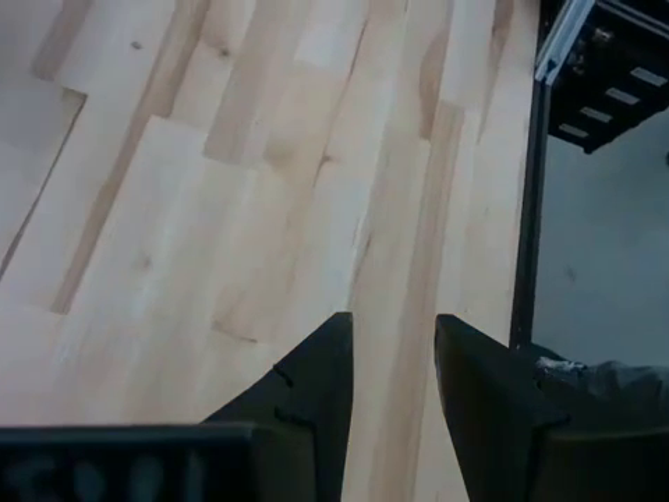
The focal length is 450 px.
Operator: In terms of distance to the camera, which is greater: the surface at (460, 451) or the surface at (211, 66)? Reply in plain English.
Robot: Depth comparison of the surface at (460, 451) and the surface at (211, 66): the farther is the surface at (211, 66).
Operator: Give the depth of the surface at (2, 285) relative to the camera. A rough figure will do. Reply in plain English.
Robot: The depth of the surface at (2, 285) is 29 cm.
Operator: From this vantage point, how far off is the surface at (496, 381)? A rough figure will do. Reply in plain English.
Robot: From the viewpoint of this photo, the surface at (496, 381) is 7 cm away.
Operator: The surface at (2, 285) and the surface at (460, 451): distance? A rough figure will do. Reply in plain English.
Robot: The surface at (2, 285) and the surface at (460, 451) sit about 31 cm from each other.
